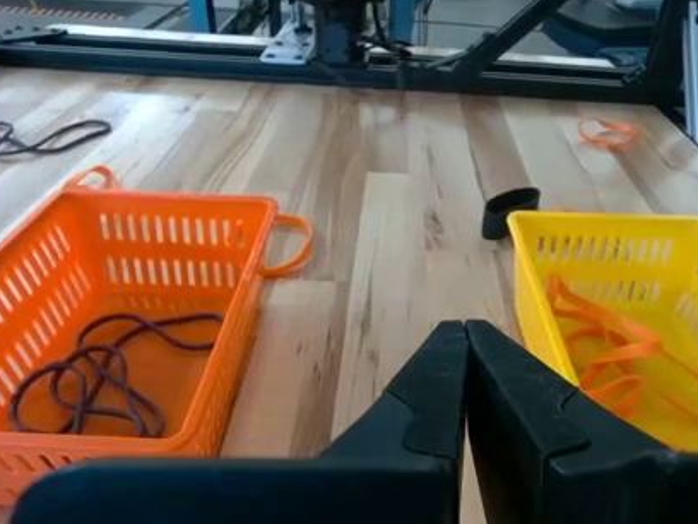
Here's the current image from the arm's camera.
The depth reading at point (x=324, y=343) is 29 cm.
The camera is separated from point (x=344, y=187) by 42 cm.
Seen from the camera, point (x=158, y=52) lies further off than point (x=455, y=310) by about 33 cm.
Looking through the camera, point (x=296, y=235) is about 37 cm away.
